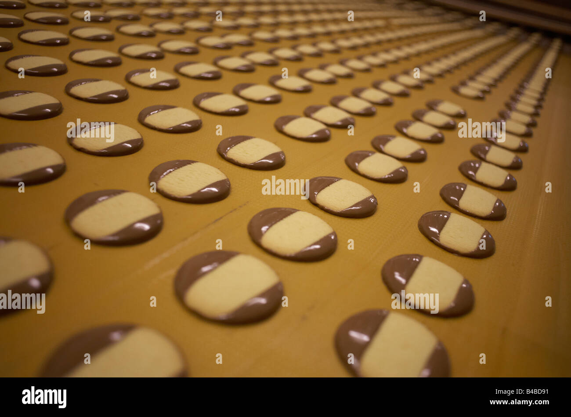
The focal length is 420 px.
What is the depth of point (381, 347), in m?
0.216
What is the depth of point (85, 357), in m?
0.186
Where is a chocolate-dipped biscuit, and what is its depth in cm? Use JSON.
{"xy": [116, 354], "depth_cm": 18.9}
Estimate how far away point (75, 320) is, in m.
0.206
